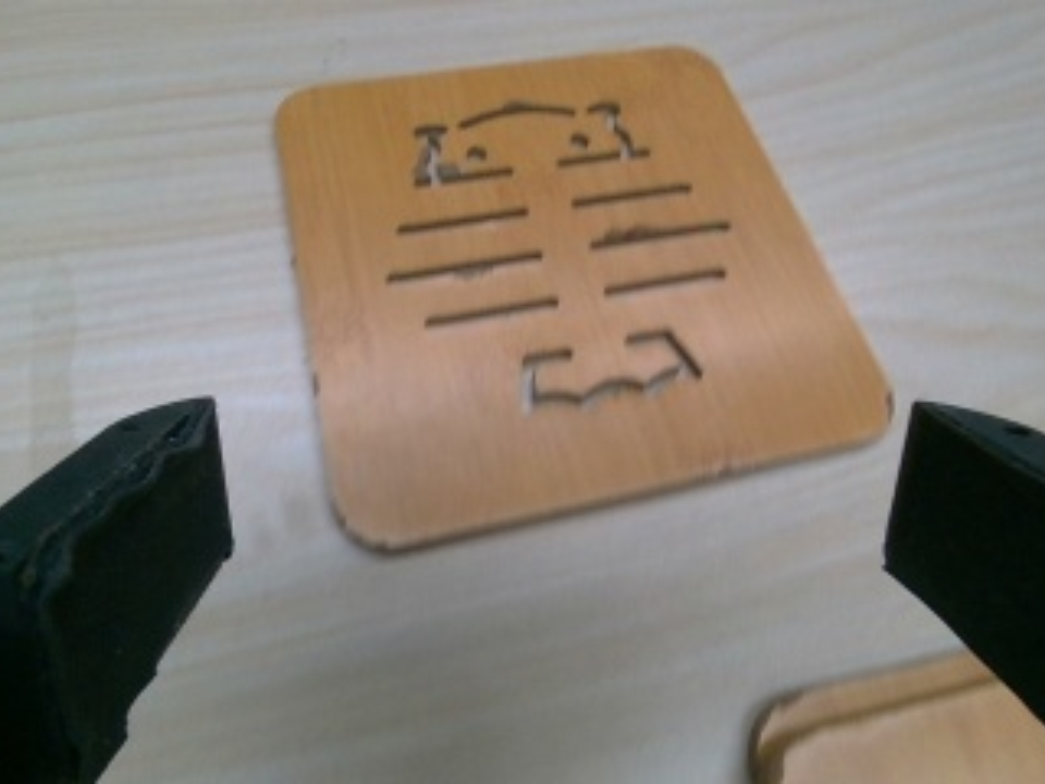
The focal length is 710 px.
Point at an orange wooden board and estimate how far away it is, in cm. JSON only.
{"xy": [586, 338], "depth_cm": 18.3}
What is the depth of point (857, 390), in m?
0.182
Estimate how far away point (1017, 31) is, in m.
0.253
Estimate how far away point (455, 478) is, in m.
0.164
